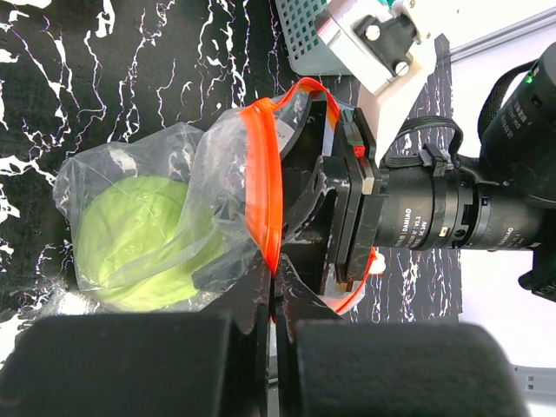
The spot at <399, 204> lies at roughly 0.181 m from the camera.
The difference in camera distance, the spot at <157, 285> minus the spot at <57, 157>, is -0.034 m.
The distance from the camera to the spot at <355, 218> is 0.153 m.
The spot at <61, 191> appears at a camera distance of 0.250 m.
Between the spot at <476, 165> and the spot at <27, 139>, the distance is 0.299 m.
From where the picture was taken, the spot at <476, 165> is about 0.187 m away.
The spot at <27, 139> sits 0.243 m from the camera.
